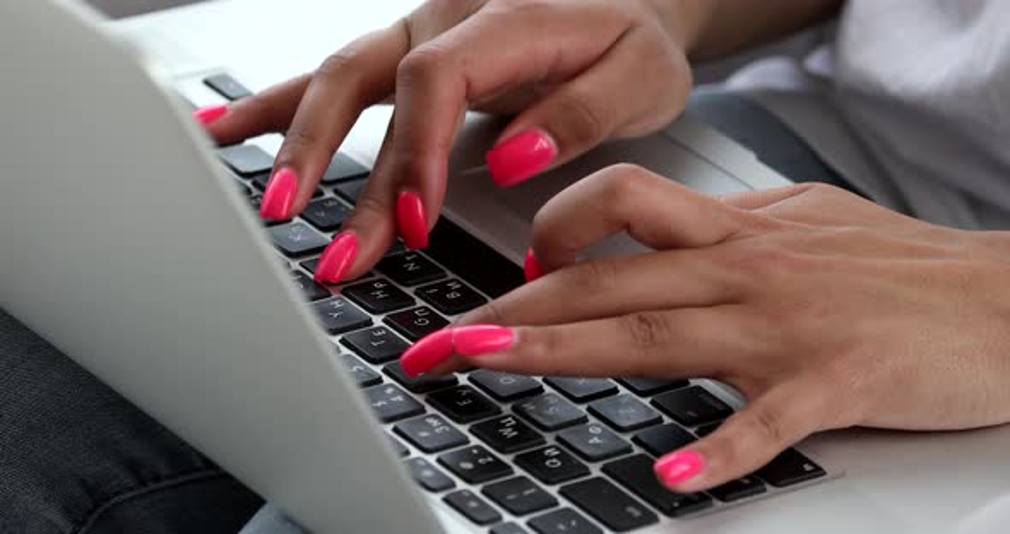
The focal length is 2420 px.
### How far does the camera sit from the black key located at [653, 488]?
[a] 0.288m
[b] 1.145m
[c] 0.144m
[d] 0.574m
[d] 0.574m

